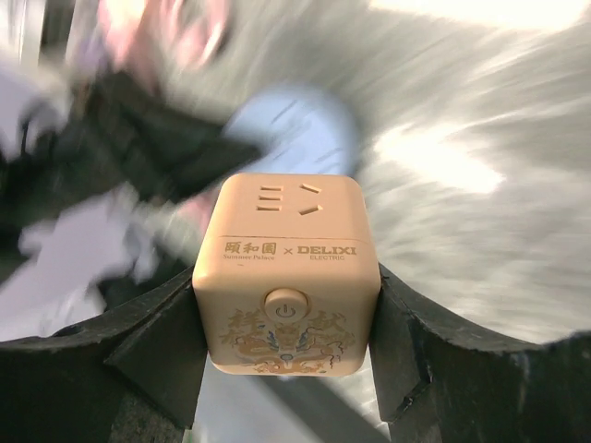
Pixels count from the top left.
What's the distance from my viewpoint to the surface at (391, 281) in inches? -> 4.4 in
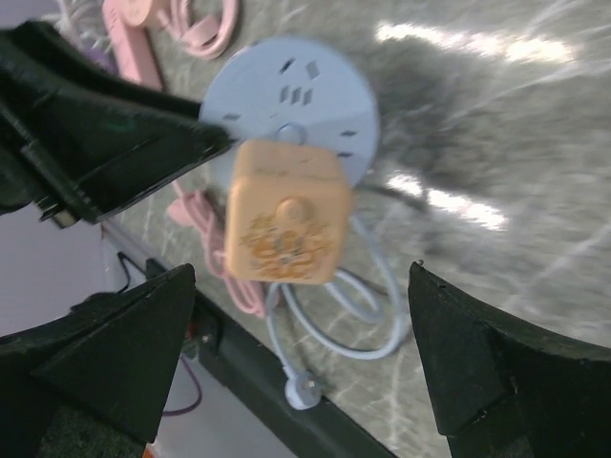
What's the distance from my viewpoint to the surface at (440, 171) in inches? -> 10.4 in
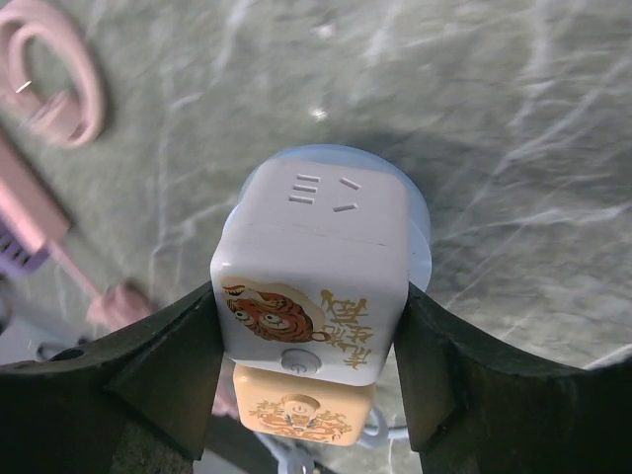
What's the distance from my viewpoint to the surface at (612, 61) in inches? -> 5.5 in
